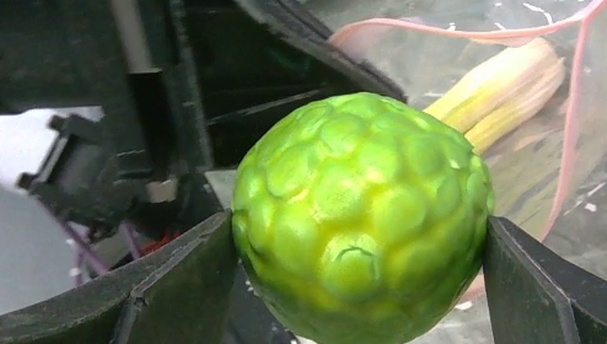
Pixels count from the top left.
1. Find which of the surface at 465,176 and the surface at 127,62 lies farther from the camera.
the surface at 127,62
2. Can you tell me whether the surface at 119,195 or the surface at 33,36 is closer to the camera?
the surface at 33,36
3. Which one is closer up, the surface at 290,19 or the surface at 300,178?
the surface at 300,178
4. If you stretched a string from the surface at 122,54 straight to the surface at 119,195, how long would it be?
29.5 cm
5. Report the depth value at the surface at 122,54.
15.9 cm
